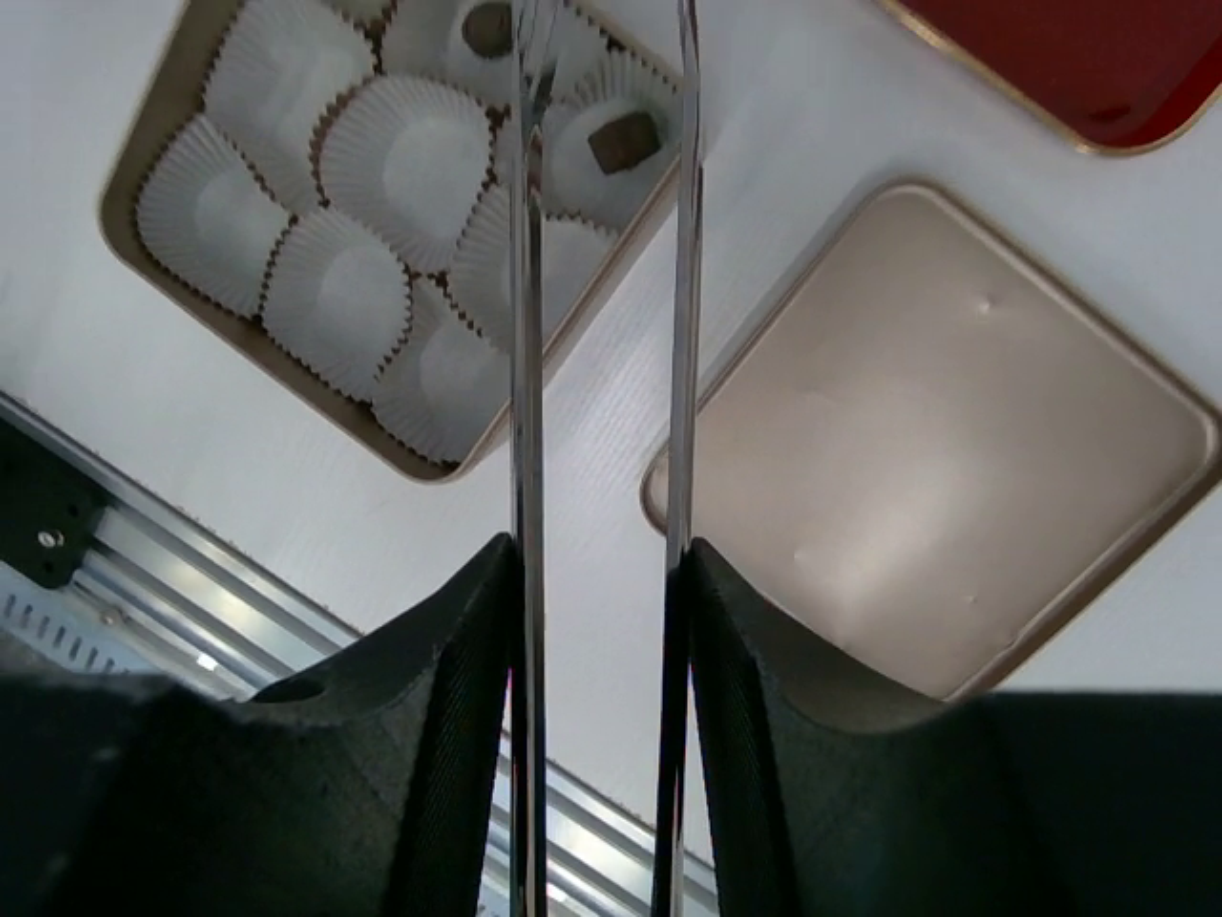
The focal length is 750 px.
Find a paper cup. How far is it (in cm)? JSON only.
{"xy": [291, 56], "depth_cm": 30.7}
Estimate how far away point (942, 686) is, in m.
0.350
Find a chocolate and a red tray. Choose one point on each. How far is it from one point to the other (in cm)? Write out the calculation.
Chocolate: pixel (625, 142), depth ≈ 29.3 cm
Red tray: pixel (1121, 71), depth ≈ 27.8 cm
Difference in the image plane ≈ 18.7 cm
Depth difference = 29.3 − 27.8 = 1.5 cm
Straight-line distance = √(difference in the image plane² + depth difference²) = √(18.7² + 1.5²) = 18.8 cm
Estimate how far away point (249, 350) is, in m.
0.309
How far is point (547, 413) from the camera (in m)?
0.346
